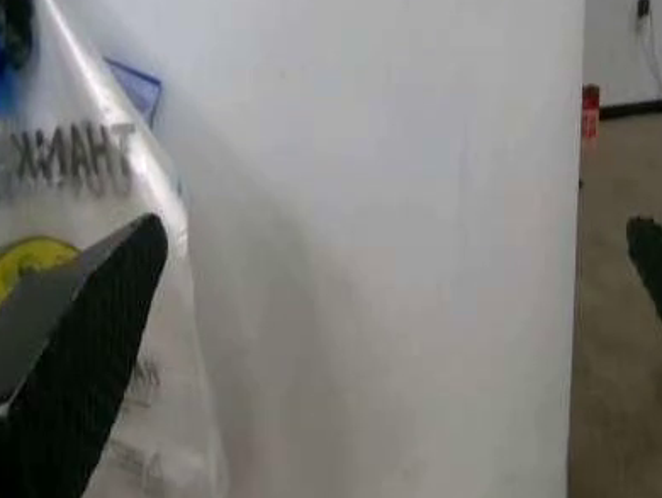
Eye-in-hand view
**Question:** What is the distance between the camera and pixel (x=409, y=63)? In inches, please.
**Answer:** 19.7 inches

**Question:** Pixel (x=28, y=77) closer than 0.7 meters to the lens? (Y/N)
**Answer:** Y

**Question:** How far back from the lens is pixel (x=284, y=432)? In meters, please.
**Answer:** 0.572 meters

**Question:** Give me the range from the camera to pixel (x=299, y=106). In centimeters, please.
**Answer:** 49.9 centimeters

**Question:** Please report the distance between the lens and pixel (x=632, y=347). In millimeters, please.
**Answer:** 1085 millimeters

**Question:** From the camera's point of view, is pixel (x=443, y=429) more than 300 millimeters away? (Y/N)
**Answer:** Y

